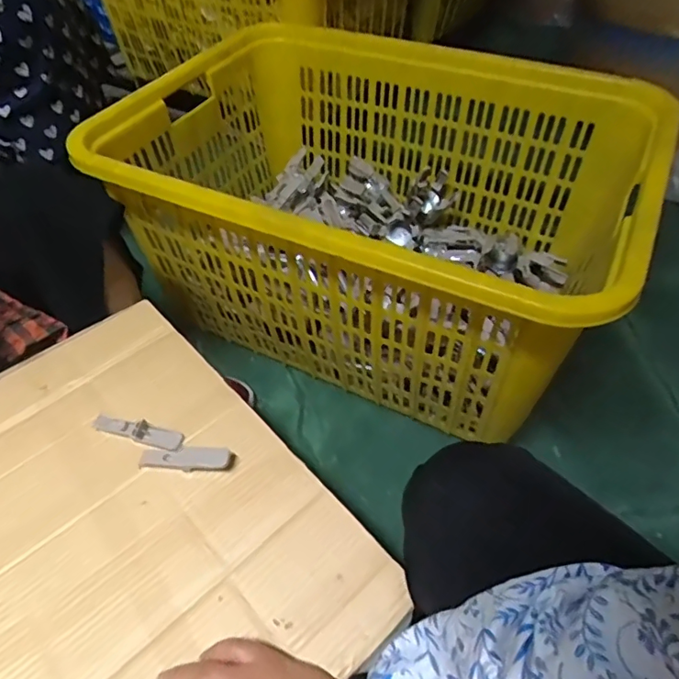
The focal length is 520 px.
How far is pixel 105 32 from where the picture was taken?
5.689 feet

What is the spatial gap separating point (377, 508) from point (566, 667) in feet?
1.738

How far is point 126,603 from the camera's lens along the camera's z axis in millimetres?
459

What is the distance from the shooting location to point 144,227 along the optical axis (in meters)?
0.855

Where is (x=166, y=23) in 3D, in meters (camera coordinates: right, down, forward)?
(-0.449, -0.821, 1.328)

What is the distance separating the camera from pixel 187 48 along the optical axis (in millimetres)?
1346

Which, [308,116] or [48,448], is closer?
[48,448]

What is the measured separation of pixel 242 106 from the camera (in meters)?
1.104

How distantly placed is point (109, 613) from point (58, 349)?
33.9cm

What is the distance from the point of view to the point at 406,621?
43.6 centimetres

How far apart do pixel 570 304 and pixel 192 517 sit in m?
0.428

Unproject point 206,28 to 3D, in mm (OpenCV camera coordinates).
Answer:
(-329, -771, 1270)

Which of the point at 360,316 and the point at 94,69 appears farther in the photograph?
the point at 94,69

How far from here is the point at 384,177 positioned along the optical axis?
3.889 ft

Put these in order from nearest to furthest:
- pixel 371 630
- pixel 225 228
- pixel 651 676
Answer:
pixel 651 676 < pixel 371 630 < pixel 225 228

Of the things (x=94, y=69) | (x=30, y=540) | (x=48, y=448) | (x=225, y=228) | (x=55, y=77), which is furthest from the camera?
(x=94, y=69)

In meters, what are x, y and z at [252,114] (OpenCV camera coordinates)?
(-0.194, -0.503, 1.148)

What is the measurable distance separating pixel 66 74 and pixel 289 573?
999 mm

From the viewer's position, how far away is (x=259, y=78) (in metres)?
1.157

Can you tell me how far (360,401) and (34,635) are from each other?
0.582 m

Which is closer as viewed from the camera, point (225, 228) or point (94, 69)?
point (225, 228)

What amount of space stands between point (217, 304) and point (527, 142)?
2.206 ft

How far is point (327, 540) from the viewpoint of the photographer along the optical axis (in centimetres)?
48.8
